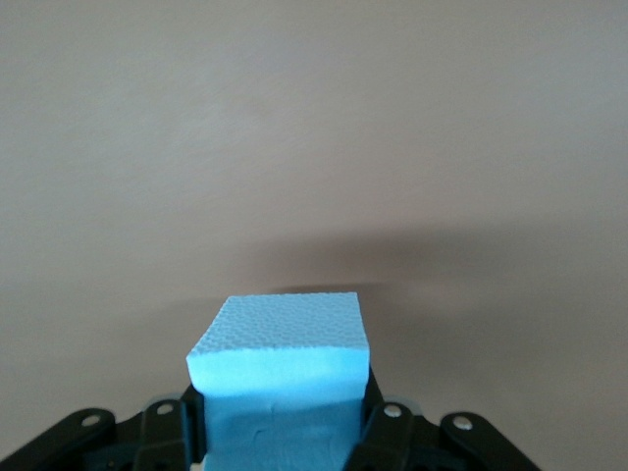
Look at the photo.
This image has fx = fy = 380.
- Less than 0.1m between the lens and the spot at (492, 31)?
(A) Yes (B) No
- (B)
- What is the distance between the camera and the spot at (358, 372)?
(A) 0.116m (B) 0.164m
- (A)
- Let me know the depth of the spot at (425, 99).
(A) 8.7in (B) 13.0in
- (A)
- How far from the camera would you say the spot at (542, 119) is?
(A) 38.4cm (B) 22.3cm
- (B)
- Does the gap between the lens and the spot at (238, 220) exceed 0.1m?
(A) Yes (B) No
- (A)
